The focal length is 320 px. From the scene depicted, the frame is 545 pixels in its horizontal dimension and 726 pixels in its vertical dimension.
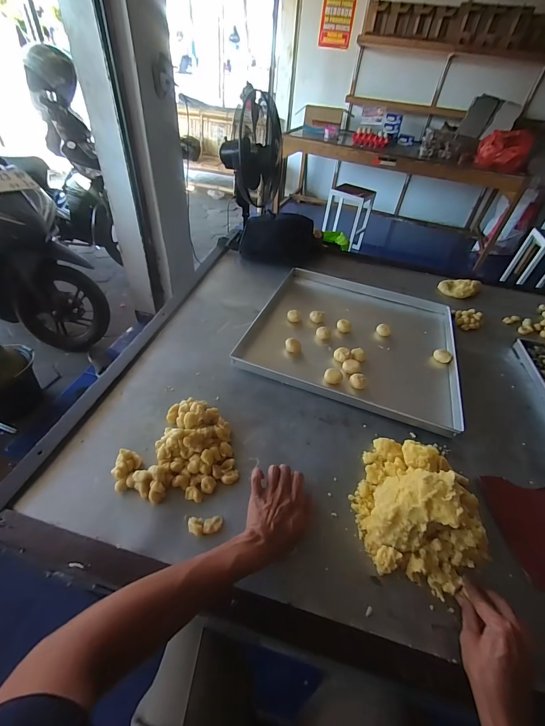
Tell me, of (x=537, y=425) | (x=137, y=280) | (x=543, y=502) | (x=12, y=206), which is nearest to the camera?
(x=543, y=502)

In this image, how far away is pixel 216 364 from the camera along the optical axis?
735 mm

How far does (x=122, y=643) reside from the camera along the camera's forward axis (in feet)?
0.967

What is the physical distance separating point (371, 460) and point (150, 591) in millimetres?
409

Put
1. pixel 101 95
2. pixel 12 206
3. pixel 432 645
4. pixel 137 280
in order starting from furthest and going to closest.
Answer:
pixel 137 280
pixel 12 206
pixel 101 95
pixel 432 645

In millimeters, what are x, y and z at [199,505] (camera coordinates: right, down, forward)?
(-118, 232, 513)

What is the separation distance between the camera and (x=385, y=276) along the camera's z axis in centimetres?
118.1

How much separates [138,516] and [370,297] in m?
0.865

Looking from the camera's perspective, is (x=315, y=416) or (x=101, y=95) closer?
(x=315, y=416)

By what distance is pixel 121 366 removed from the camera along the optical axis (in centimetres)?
69.7

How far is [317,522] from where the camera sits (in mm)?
505

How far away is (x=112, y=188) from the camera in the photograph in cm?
145.6

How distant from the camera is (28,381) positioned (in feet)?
4.805

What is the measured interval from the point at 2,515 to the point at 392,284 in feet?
3.982

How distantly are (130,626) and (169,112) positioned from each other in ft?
5.582

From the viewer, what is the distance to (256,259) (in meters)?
1.101

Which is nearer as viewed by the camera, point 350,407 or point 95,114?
point 350,407

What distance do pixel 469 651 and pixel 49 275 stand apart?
2010 mm

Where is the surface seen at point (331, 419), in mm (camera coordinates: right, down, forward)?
(123, 118, 652)

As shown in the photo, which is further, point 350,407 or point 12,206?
point 12,206

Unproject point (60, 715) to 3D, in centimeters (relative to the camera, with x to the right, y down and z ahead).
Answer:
(-15.5, 25.7, 23.0)

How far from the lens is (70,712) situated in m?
0.234

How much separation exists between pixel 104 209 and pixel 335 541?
96.68 inches
